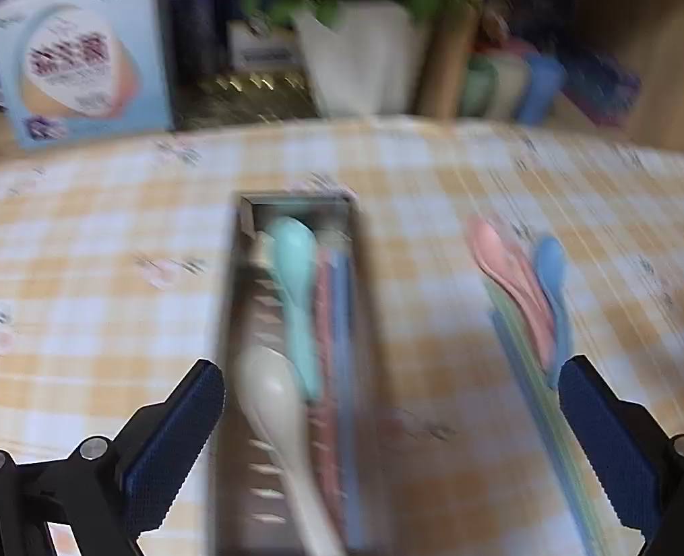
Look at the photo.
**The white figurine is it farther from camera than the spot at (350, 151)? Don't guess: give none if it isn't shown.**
none

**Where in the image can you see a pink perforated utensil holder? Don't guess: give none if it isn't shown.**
none

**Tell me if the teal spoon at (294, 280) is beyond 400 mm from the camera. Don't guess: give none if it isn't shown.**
No

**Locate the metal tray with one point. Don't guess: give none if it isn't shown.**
(236, 404)

